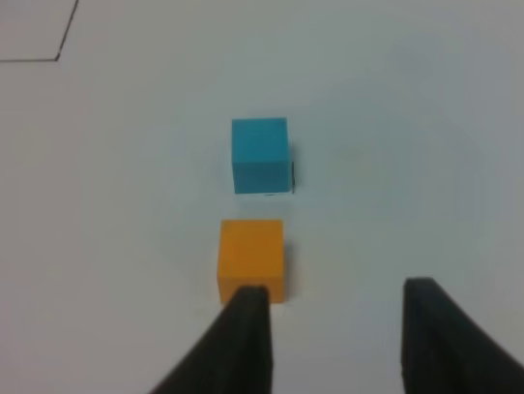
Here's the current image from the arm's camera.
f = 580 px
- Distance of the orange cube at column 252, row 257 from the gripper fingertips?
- 23.9 cm.
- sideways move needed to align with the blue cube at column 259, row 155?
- Left 3.7 cm.
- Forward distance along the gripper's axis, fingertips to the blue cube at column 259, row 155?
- 27.6 cm.
